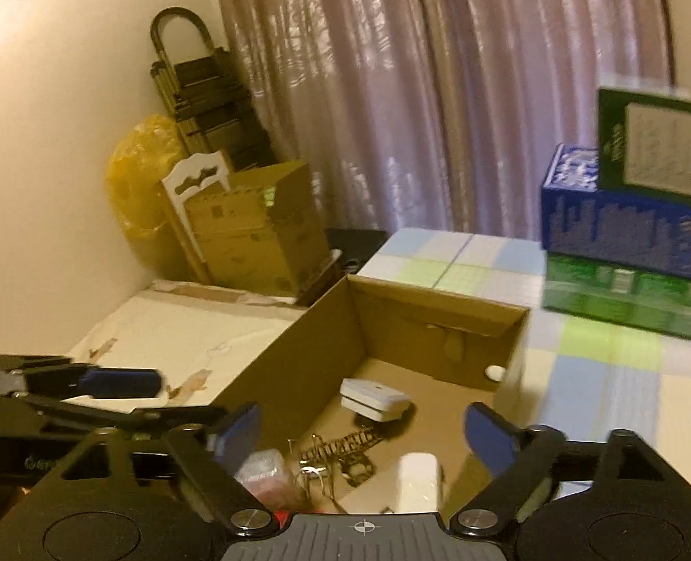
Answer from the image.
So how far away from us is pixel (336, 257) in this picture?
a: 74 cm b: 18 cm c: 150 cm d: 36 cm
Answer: c
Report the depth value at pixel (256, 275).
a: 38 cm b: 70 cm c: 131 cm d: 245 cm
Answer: c
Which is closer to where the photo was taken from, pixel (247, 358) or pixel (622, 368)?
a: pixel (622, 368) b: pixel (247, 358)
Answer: a
